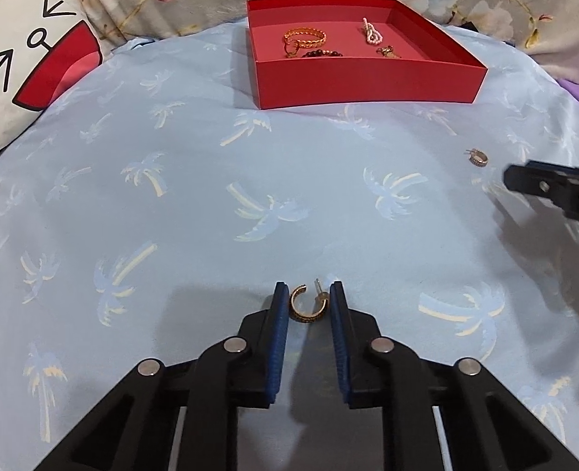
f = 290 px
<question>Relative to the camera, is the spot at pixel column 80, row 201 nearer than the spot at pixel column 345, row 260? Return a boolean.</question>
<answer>False</answer>
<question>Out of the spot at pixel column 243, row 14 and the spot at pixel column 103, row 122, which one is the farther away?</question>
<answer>The spot at pixel column 243, row 14</answer>
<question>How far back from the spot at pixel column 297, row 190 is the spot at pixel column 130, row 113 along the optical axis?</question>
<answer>~78mm</answer>
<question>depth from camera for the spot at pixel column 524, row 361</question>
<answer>~98mm</answer>
